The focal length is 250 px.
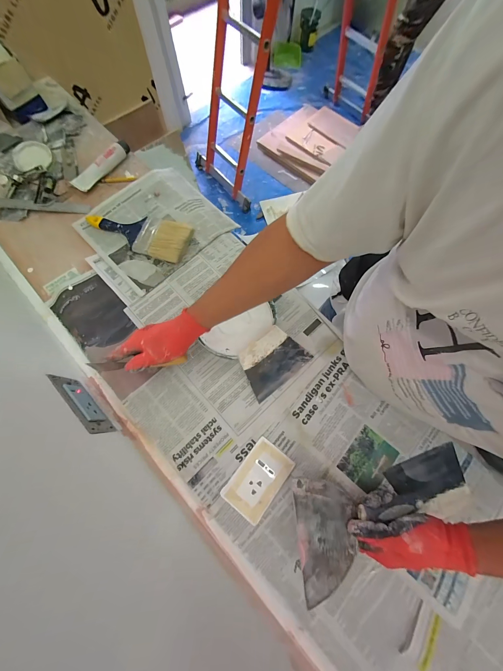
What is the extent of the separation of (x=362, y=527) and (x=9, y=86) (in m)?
1.243

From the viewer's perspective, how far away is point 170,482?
43.5 cm

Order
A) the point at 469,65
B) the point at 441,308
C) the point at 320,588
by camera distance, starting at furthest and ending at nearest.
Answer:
1. the point at 320,588
2. the point at 441,308
3. the point at 469,65

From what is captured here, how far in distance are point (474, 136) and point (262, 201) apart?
1818 mm

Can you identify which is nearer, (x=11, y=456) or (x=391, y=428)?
(x=11, y=456)

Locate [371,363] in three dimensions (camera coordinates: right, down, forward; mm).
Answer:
(183, 43, 379)

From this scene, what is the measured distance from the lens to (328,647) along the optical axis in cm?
36.9

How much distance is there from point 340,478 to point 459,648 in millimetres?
264

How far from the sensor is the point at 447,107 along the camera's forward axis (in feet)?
0.467

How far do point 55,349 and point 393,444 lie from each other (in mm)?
674

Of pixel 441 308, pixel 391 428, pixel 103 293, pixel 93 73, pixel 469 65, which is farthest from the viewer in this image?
pixel 93 73

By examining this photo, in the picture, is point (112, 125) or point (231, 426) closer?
point (231, 426)

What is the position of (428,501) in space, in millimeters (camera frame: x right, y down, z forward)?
(309, 290, 432)

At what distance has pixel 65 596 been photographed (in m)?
0.253

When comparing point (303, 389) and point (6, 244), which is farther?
point (6, 244)

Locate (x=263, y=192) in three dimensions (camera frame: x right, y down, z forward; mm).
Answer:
(87, -1035, 1801)

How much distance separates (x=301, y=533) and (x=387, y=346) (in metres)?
0.278

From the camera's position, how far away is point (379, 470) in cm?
44.5

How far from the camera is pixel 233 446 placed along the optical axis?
0.452 m

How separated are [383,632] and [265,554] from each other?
19.9 cm

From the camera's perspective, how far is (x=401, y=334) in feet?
0.981

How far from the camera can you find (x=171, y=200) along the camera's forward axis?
0.625 m

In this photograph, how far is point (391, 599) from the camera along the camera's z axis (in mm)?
385
